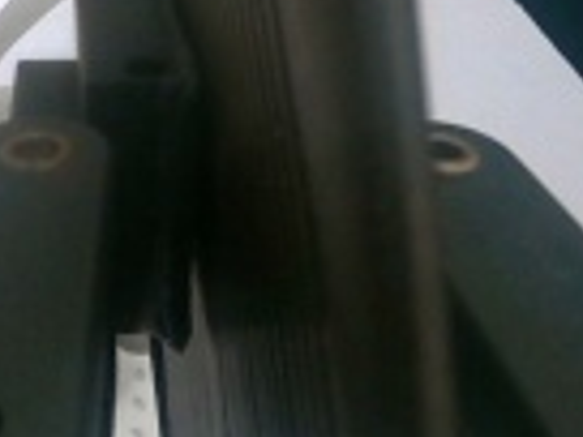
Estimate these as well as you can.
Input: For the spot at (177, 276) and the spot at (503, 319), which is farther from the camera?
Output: spot at (177, 276)
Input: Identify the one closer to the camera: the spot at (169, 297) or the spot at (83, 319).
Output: spot at (83, 319)
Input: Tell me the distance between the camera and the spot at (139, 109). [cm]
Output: 8.6
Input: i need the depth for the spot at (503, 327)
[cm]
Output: 6.6
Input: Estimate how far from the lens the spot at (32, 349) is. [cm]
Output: 6.0
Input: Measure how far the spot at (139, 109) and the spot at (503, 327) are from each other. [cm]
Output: 3.8
